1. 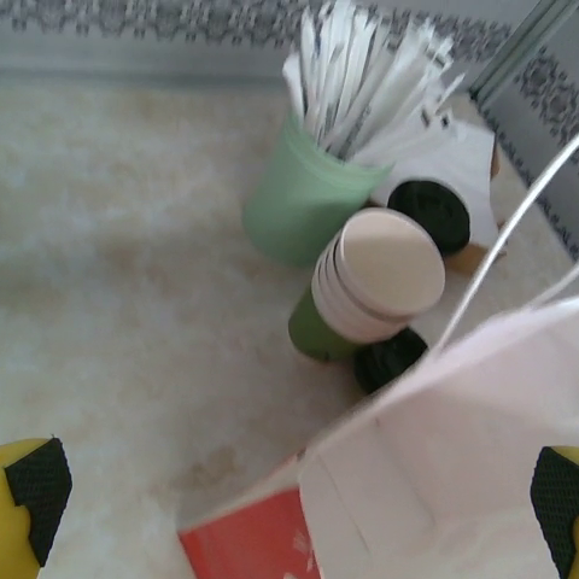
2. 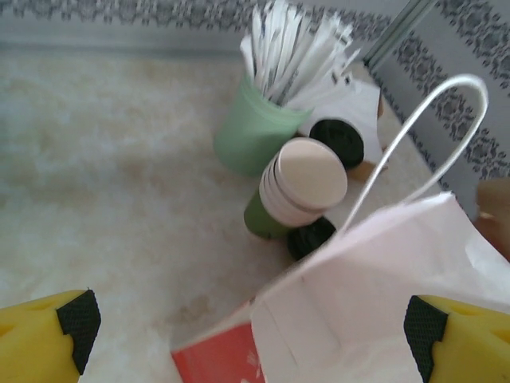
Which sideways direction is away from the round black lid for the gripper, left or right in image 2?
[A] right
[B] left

B

